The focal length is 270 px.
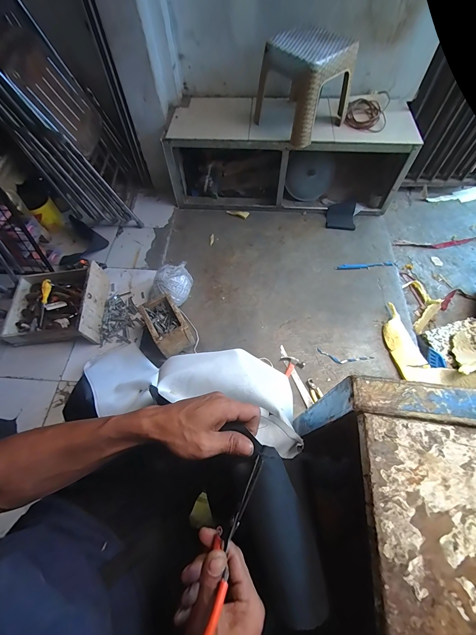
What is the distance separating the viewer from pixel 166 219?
4.981 ft

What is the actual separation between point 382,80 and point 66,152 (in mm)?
1491

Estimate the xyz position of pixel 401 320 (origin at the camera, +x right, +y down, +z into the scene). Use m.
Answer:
(0.737, 0.012, 1.223)

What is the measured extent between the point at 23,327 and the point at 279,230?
4.247 ft

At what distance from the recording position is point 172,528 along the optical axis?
41.0 cm

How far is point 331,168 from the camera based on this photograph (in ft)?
4.63

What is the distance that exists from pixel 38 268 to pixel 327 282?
54.33 inches

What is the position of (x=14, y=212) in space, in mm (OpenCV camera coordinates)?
(-962, -449, 1169)

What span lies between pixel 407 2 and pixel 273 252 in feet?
3.82

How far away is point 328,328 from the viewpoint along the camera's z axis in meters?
1.22

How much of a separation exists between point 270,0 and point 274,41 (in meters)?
0.26

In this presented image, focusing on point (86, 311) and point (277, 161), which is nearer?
point (86, 311)

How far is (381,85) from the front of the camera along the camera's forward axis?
1.33 metres

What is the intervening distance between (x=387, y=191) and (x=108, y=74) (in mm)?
1466

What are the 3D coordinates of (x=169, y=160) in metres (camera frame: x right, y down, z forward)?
(-0.351, -0.798, 1.383)

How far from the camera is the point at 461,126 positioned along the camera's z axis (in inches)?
59.96

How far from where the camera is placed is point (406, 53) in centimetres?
124.3

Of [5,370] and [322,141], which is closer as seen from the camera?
[5,370]

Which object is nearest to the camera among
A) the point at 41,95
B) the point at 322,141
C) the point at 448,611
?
the point at 448,611

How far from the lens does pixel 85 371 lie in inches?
41.54

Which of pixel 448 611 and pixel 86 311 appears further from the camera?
pixel 86 311

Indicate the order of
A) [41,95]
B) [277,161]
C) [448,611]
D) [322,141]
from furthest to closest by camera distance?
[277,161]
[322,141]
[41,95]
[448,611]

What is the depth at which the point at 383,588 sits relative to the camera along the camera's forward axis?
284mm
